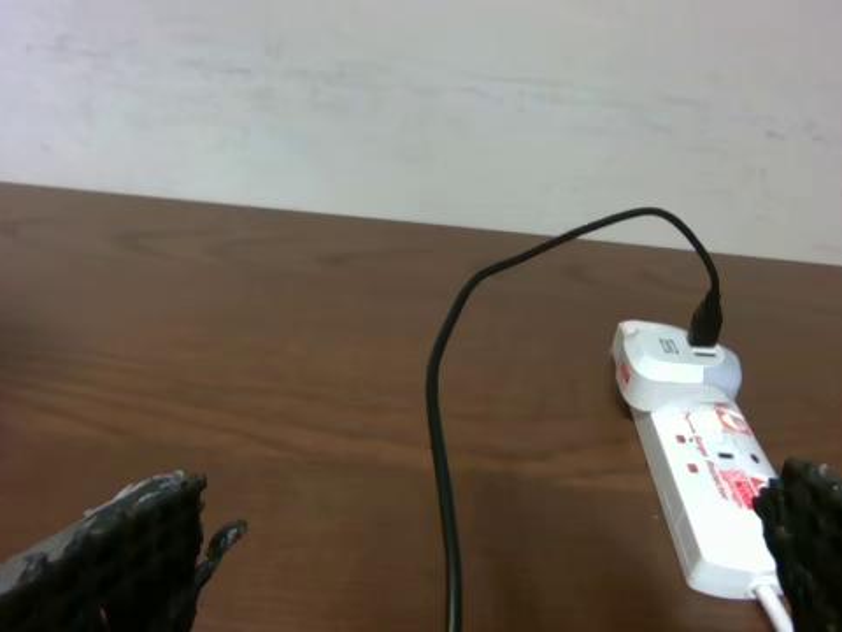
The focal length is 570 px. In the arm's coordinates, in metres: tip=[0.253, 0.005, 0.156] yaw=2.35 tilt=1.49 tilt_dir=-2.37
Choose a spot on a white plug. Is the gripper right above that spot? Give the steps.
White plug: pixel (676, 378)
Where the gripper would land: below the image
Error right in the image ≈ 0.132 m
Error up in the image ≈ 0.212 m
Image right, in the arm's axes = (cos(yaw), sin(yaw)) = (cos(2.35), sin(2.35)) = (-0.703, 0.711)
Image up, in the arm's axes = (-sin(yaw), cos(yaw)) = (-0.711, -0.703)
Move = error right × image right + error up × image up = 0.132 × (-0.703, 0.711) + 0.212 × (-0.711, -0.703) = (-0.244, -0.055) m
Target = tip + move = (0.253, 0.005) + (-0.244, -0.055) = (0.009, -0.050) m
Length of the move = √((-0.244)² + (-0.055)²) = 0.250 m
Lined up (within 0.02 m)? 0.250 ≥ 0.02, so no
